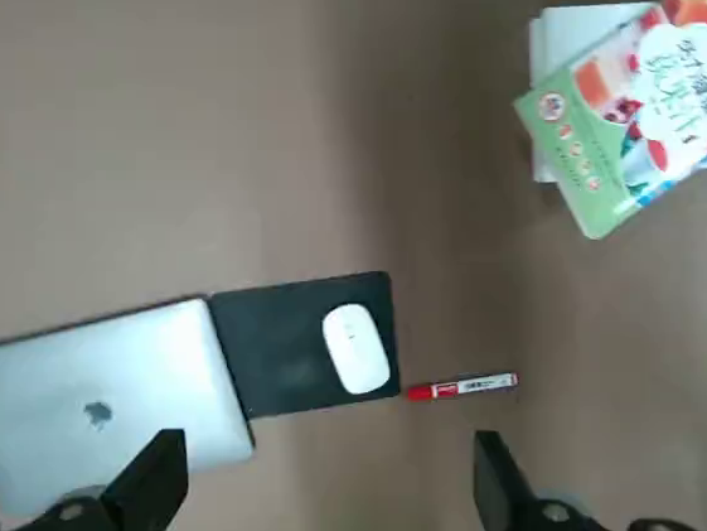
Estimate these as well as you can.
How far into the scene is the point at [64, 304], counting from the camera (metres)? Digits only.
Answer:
0.540
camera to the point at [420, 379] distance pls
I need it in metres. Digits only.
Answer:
0.606
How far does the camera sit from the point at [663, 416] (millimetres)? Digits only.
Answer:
661
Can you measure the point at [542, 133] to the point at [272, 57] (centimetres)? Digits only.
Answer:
29.1
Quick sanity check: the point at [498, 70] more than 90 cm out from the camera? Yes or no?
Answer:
no
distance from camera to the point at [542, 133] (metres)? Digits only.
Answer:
0.512
